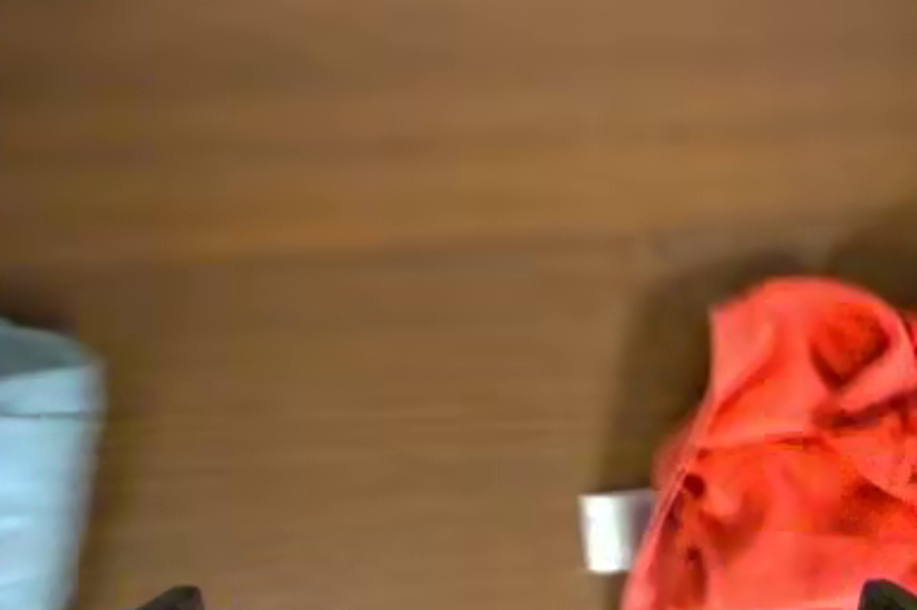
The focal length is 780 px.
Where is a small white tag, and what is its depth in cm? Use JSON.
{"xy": [618, 508], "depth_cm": 35.1}
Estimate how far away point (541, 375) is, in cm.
35.6
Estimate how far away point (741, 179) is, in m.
0.359
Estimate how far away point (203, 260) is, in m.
0.362
